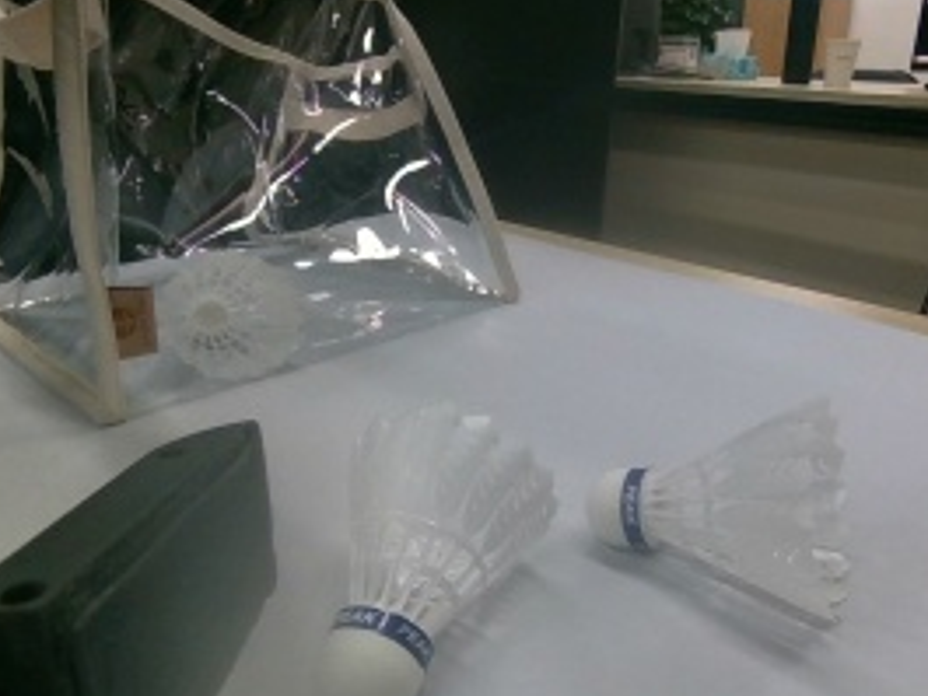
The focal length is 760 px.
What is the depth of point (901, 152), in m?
1.240
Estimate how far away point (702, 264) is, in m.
1.542
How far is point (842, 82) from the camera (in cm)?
142.6
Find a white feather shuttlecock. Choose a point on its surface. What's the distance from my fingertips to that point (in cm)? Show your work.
Where the fingertips would meet: pixel (619, 441), depth ≈ 11.2 cm
White feather shuttlecock: pixel (232, 302), depth ≈ 36.0 cm
Ahead = object depth - fingertip depth = 36.0 - 11.2 = 24.8 cm
Right of the fingertips ≈ -16.3 cm
Down from the fingertips ≈ -5.2 cm
Straight-line distance = √(ahead² + right² + down²) = √(24.8² + (-16.3)² + (-5.2)²) = 30.1 cm
